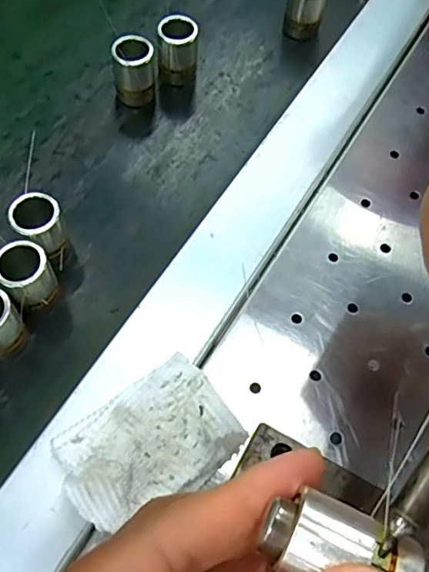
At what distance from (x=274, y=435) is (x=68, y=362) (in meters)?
0.098

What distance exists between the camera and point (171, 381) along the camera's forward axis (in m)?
0.225

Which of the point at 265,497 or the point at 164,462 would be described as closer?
the point at 265,497

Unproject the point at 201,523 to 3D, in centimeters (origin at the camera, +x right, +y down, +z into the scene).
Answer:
(-0.3, 5.8, 12.9)

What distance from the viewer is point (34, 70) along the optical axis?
32.2cm

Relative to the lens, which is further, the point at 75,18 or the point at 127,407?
the point at 75,18

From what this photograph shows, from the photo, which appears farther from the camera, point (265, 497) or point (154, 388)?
point (154, 388)

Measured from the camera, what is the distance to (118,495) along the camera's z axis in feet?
0.647

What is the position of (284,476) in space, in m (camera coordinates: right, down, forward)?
(0.018, 0.048, 0.136)

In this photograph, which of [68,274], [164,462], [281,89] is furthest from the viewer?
[281,89]

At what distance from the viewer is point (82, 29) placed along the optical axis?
339 mm

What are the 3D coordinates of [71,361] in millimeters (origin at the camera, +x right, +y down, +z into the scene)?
(-65, 34, 242)

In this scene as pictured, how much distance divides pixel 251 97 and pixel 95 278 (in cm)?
14.8

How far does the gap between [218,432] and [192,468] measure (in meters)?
0.018

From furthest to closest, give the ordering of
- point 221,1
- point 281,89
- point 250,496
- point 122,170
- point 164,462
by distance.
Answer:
point 221,1 → point 281,89 → point 122,170 → point 164,462 → point 250,496

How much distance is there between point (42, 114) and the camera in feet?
1.005

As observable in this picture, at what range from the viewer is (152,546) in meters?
0.125

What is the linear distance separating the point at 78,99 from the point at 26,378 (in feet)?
0.553

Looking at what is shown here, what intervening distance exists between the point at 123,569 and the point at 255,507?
0.034 meters

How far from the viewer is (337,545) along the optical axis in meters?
0.122

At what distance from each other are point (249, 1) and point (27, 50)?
150 mm

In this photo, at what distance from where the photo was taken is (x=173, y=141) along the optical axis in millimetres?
301

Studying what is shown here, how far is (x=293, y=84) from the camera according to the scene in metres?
0.331
